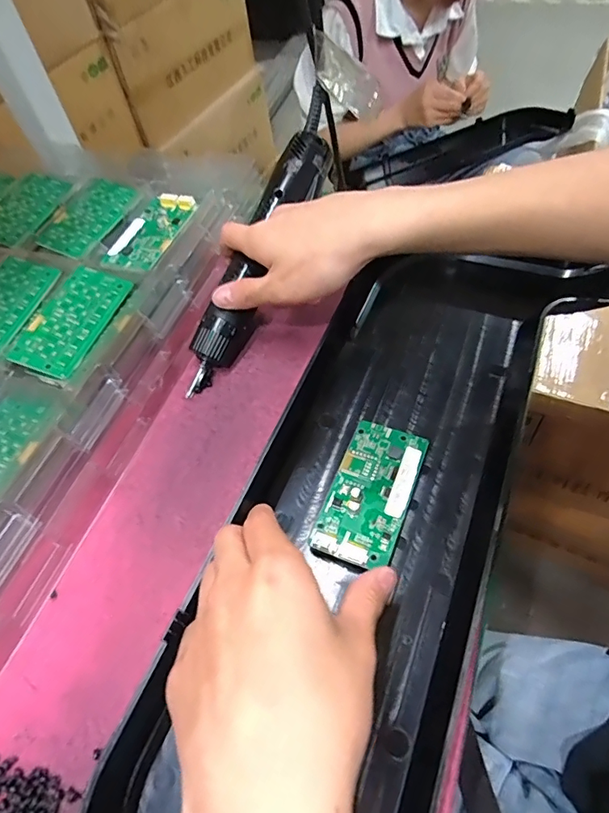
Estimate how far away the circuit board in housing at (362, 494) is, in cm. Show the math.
Edge pixels: (388, 427), (344, 562)
Real span ≈ 8.9 cm
Apparent span = √((388 − 344)² + (562 − 427)²) = 142 px
Focal length ≈ 490 px
Depth = focal length × real span / apparent span = 490 × 8.9 / 142 = 30.7 cm
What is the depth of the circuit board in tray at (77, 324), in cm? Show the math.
Edge pixels: (106, 272), (32, 372)
Real span ≈ 9.1 cm
Apparent span = √((106 − 32)² + (372 − 272)²) = 124 px
Depth = focal length × real span / apparent span = 490 × 9.1 / 124 = 36.0 cm
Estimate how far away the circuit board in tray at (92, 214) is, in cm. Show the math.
Edge pixels: (52, 252), (120, 184)
Real span ≈ 8.6 cm
Apparent span = √((120 − 52)² + (252 − 184)²) = 96 px
Depth = focal length × real span / apparent span = 490 × 8.6 / 96 = 43.9 cm
